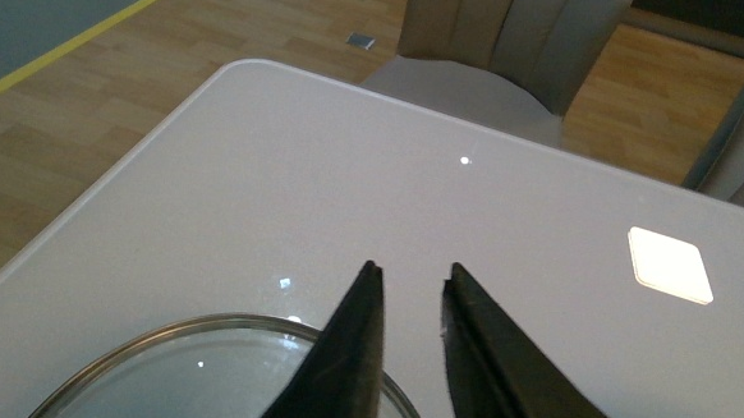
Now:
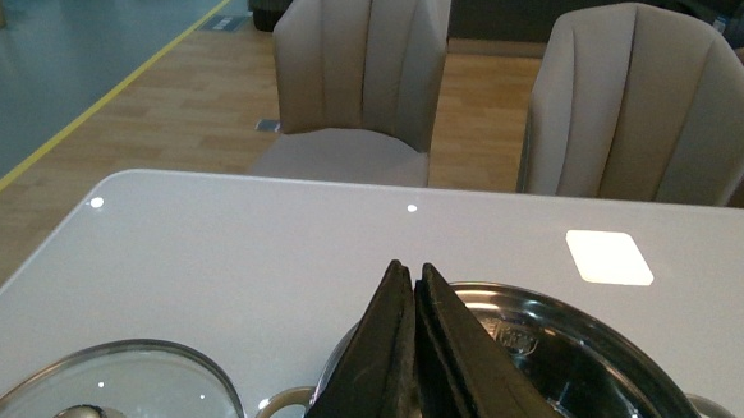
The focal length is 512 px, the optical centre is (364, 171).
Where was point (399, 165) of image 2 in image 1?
[529, 123]
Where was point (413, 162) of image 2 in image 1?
[546, 124]
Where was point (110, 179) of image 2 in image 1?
[239, 65]
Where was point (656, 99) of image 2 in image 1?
out of view
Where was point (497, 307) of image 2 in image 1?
out of view
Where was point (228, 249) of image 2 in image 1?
[393, 199]
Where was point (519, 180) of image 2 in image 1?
[688, 179]
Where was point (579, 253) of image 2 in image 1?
out of view
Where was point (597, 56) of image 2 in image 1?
out of view
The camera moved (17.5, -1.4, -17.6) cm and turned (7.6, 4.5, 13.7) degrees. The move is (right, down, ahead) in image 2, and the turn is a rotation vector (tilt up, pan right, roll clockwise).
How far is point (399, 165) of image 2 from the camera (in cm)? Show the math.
Same point in image 1: (529, 123)
Lens distortion: small
Corrected for the turn = (529, 123) rotated by (-7.6, -4.5, -13.7) degrees = (477, 159)
Shift in x = 477 - 399 = 78 px
Pixels from centre = 477 - 364 = 113 px
Depth = (focal length * move right - pixels from centre * move ahead) / shift = (512 * 17.5 - 113 * (-17.6)) / 78 = (8960 - (-1988.8)) / 78 = 10948.8 / 78 = 140.4 cm
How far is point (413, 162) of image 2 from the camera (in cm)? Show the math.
Same point in image 1: (546, 124)
Lens distortion: small
Corrected for the turn = (546, 124) rotated by (-7.6, -4.5, -13.7) degrees = (493, 156)
Shift in x = 493 - 413 = 80 px
Pixels from centre = 493 - 364 = 129 px
Depth = (focal length * move right - pixels from centre * move ahead) / shift = (512 * 17.5 - 129 * (-17.6)) / 80 = (8960 - (-2270.4)) / 80 = 11230.4 / 80 = 140.4 cm
